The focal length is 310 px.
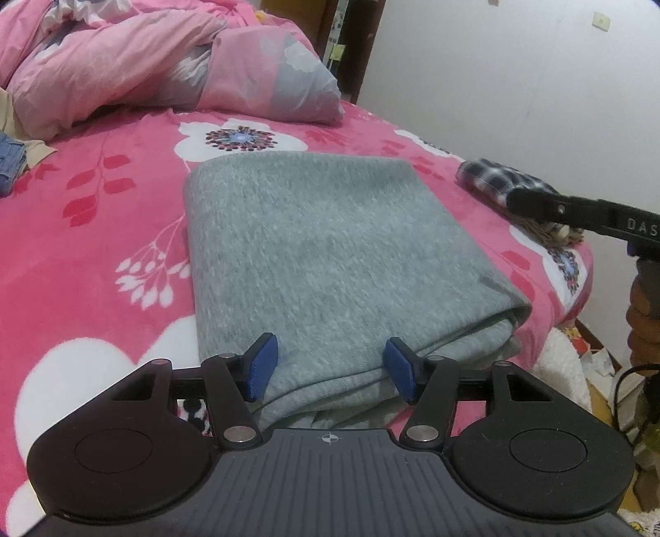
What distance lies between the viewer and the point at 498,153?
1304 millimetres

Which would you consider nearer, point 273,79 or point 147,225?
point 147,225

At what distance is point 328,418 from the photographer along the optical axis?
14.8 cm

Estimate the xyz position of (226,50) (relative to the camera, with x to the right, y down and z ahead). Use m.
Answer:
(-0.230, -0.490, 0.526)

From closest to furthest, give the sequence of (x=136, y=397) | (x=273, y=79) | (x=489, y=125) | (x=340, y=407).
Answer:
(x=136, y=397)
(x=340, y=407)
(x=273, y=79)
(x=489, y=125)

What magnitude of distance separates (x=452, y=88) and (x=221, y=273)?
5.713ft

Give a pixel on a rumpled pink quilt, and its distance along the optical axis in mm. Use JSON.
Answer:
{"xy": [165, 62], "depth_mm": 463}

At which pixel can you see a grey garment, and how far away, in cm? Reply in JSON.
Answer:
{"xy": [330, 256], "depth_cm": 20.8}

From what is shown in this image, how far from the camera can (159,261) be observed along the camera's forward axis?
0.235 metres

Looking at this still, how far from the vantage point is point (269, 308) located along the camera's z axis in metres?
0.171

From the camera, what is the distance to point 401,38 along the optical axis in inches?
60.28

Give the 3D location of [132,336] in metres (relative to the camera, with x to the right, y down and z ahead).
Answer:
(-0.132, 0.042, 0.172)

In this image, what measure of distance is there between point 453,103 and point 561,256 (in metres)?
1.345

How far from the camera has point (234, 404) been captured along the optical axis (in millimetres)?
73

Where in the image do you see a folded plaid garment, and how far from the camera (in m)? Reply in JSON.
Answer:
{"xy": [499, 182], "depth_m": 0.504}

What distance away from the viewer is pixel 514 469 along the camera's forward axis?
4.5 centimetres

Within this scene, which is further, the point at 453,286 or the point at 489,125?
the point at 489,125

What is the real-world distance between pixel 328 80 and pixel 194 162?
380 millimetres

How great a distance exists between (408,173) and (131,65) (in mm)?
559

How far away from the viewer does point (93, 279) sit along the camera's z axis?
0.649ft

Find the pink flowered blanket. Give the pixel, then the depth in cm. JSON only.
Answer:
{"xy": [83, 248], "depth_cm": 22.0}
